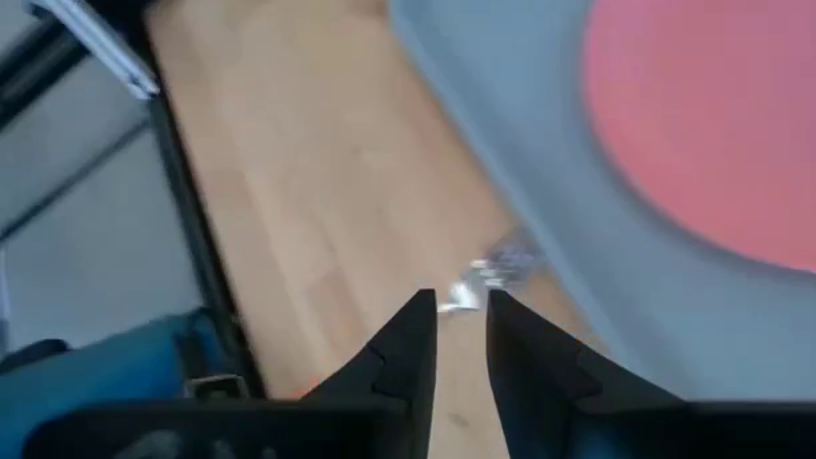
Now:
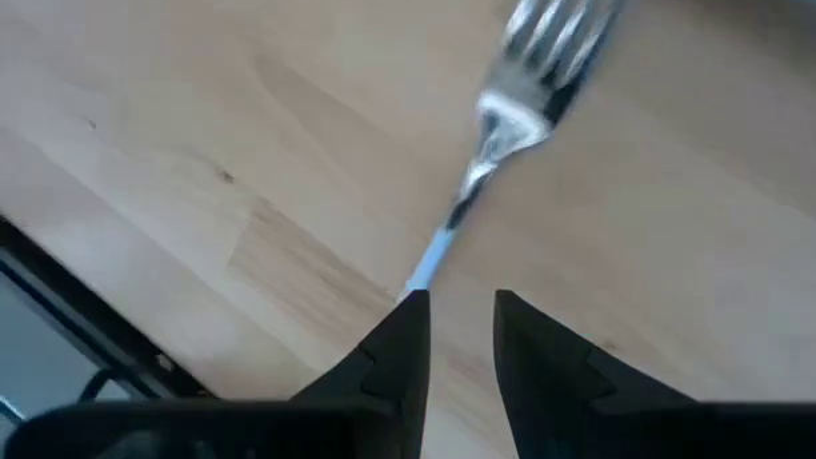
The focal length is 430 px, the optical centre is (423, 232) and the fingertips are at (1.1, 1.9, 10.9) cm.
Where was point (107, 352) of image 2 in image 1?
[212, 294]
